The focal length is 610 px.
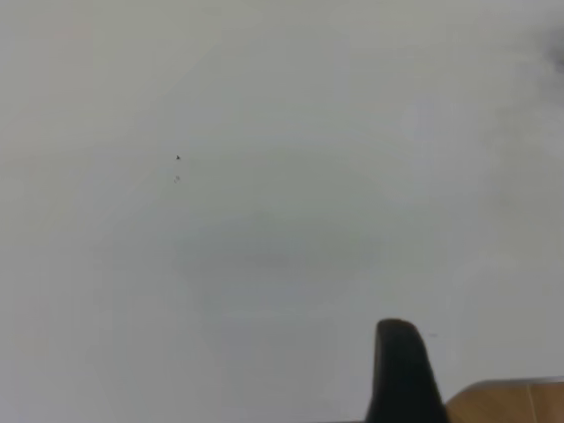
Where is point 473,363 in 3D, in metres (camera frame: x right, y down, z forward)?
(0.148, 0.117, 0.472)

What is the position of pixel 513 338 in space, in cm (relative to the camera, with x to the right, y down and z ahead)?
(18.2, 10.0, 48.0)

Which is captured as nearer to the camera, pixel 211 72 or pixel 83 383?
pixel 83 383

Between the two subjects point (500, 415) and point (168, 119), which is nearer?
point (168, 119)

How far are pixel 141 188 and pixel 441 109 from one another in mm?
287

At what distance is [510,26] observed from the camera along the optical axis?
2.048ft

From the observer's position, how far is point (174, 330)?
1.613ft

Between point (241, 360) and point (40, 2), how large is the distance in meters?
0.44

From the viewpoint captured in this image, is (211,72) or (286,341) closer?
(286,341)

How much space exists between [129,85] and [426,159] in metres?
0.29

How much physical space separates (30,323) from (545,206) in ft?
1.45

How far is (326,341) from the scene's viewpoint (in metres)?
0.48

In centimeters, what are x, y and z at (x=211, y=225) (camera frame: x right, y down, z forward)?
(-6.1, 1.2, 53.4)

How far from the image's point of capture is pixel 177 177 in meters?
0.56

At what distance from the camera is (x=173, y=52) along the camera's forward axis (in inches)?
24.46

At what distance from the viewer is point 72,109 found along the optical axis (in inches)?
23.35

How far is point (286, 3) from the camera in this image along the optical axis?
647 millimetres

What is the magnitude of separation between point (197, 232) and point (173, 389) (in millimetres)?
133

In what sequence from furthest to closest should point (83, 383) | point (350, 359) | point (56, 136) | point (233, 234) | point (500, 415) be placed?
point (500, 415) > point (56, 136) > point (233, 234) > point (83, 383) > point (350, 359)

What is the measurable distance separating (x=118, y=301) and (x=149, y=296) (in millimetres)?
25

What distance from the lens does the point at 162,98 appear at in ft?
1.96

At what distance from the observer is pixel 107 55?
622 mm

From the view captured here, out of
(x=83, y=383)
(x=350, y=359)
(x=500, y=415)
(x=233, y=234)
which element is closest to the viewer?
(x=350, y=359)
